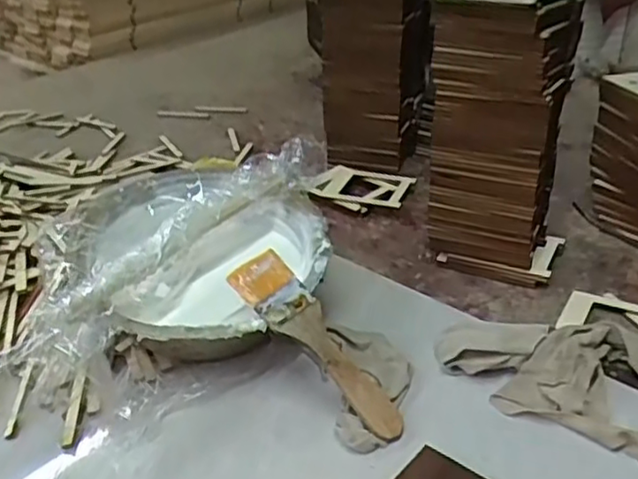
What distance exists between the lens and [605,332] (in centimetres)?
48.4

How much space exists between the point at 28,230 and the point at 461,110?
15.93 inches

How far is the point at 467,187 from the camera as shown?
22.47 inches

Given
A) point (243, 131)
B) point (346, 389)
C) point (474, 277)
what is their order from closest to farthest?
point (346, 389) < point (474, 277) < point (243, 131)

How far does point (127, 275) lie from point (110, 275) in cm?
1.2

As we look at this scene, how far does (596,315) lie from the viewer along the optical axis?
0.55 metres

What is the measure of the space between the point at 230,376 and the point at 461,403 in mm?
166

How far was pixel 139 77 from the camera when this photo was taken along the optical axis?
1127mm

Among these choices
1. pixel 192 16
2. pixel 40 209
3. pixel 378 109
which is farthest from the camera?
pixel 192 16

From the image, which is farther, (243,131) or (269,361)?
(243,131)

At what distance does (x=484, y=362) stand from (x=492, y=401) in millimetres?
29

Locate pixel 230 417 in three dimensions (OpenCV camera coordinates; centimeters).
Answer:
(-6.0, 12.0, 44.7)

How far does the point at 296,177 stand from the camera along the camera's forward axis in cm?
56.0

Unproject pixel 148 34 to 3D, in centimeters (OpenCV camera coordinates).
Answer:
(-34.1, -40.8, 132.2)

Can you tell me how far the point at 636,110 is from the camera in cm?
61.6

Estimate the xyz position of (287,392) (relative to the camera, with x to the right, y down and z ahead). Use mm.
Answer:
(-22, 109, 470)

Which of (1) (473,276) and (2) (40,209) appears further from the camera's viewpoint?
(2) (40,209)

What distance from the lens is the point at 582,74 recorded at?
108.0cm

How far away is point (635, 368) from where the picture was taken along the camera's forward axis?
1.579ft

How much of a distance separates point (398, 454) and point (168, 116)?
705 millimetres

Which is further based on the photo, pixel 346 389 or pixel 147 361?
pixel 147 361

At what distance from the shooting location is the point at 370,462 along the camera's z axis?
1.362ft

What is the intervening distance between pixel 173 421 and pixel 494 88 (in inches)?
13.31
